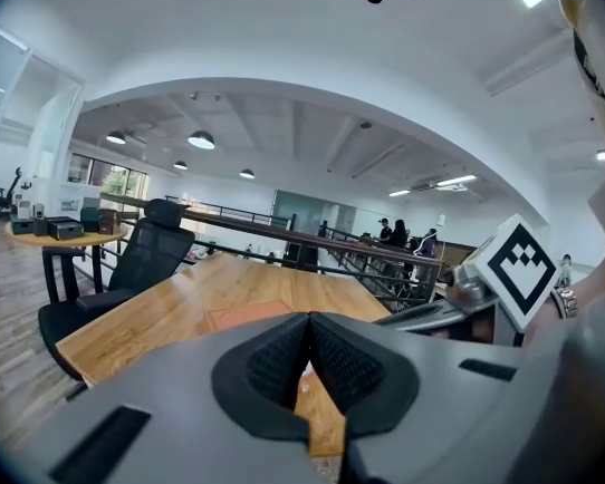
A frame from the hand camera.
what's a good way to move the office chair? hold it by the backrest and roll it slowly, keeping it clear of the table legs.
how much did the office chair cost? i can't tell the chair's price from a photo.
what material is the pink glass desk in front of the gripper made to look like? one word wood
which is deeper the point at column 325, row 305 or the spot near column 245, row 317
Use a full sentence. Of the point at column 325, row 305 and the spot near column 245, row 317, the one with the larger depth is the point at column 325, row 305.
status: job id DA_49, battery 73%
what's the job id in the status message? it's DA_49
